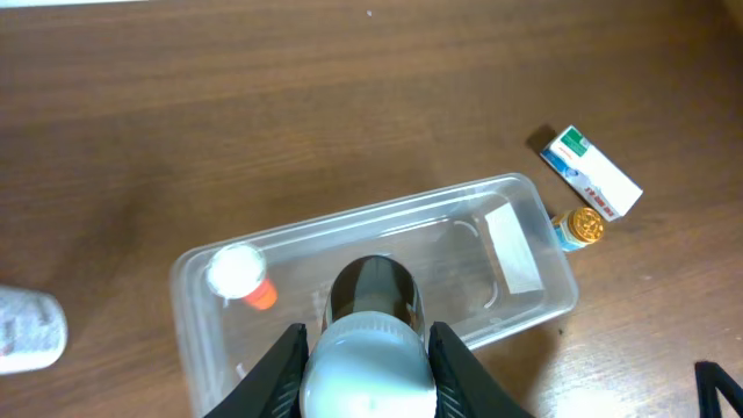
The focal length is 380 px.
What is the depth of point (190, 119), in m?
0.416
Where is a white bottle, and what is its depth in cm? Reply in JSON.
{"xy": [31, 315], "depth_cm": 29.0}
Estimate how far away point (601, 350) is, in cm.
42.8
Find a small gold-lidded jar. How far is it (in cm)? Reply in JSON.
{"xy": [578, 224], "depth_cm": 41.0}
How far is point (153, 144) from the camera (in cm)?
39.8
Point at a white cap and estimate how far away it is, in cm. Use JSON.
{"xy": [367, 381], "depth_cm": 7.6}
